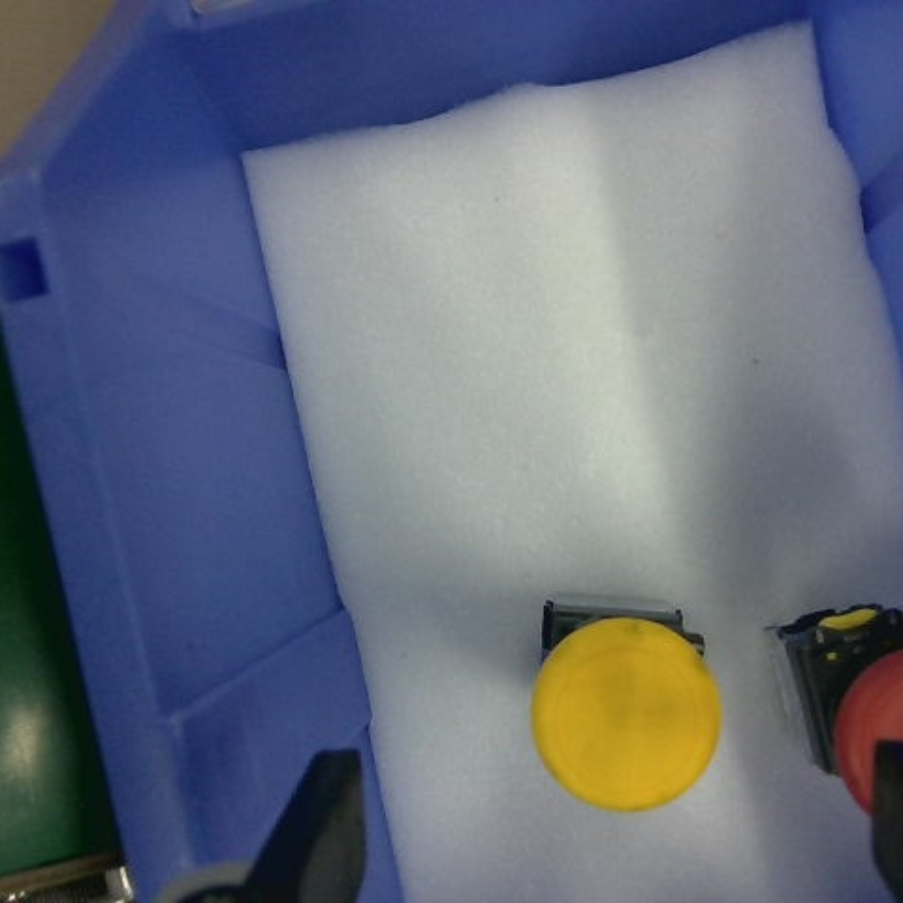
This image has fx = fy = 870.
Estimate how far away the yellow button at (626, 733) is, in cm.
17.4
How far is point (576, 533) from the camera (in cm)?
25.9
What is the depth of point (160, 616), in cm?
15.9
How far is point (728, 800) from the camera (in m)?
0.253
